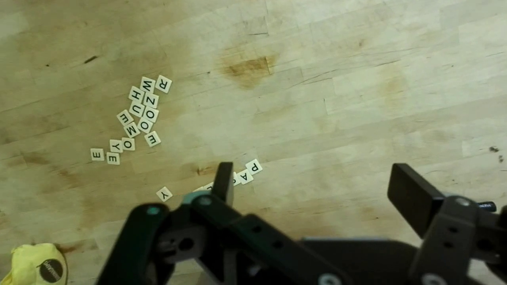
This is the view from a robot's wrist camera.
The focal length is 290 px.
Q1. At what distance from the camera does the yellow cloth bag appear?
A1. around 0.48 meters

